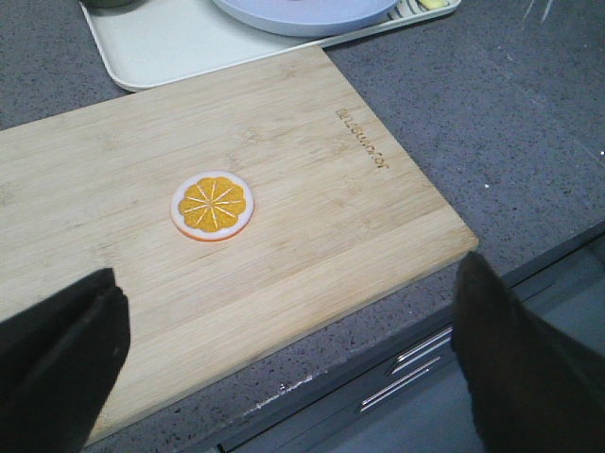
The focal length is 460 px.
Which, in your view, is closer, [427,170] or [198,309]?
[198,309]

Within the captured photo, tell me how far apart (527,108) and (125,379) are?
0.390m

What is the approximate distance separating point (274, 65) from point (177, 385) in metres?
0.280

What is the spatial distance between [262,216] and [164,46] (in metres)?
0.221

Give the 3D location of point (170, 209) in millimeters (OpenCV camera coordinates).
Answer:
(-91, 2, 320)

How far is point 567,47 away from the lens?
0.479 meters

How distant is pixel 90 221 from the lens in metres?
0.312

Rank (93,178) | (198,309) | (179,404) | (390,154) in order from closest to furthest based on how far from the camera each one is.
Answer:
(179,404), (198,309), (93,178), (390,154)

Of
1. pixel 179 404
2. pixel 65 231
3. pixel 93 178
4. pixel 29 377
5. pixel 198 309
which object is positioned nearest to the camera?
pixel 29 377

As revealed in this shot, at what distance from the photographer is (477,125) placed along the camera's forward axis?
1.330 feet

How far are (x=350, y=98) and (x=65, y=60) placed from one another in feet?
0.848

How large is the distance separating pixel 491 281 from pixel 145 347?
0.229 metres

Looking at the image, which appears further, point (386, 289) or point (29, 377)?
point (386, 289)

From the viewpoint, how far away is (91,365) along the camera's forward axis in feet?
0.278

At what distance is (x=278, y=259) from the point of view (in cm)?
30.8

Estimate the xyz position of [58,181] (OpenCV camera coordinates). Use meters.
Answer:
(-0.172, -0.017, 0.329)

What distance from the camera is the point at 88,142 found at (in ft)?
1.150

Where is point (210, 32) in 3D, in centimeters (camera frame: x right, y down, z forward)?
(-9.1, -17.0, 45.8)

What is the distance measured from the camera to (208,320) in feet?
0.923

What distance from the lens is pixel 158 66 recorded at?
1.394 ft

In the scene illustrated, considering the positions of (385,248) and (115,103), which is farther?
(115,103)

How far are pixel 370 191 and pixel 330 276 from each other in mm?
77

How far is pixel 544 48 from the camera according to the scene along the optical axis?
0.476 meters
